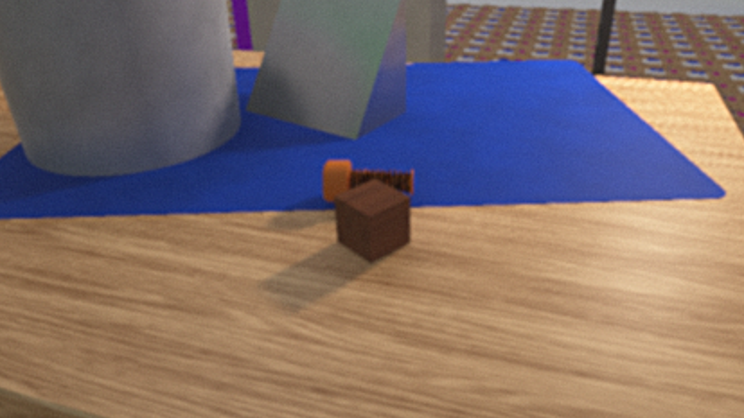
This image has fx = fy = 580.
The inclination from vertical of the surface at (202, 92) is 1 degree.
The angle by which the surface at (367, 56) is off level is 56 degrees.
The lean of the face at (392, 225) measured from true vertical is 0 degrees.
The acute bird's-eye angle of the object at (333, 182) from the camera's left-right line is 4 degrees.
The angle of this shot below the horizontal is 30 degrees.
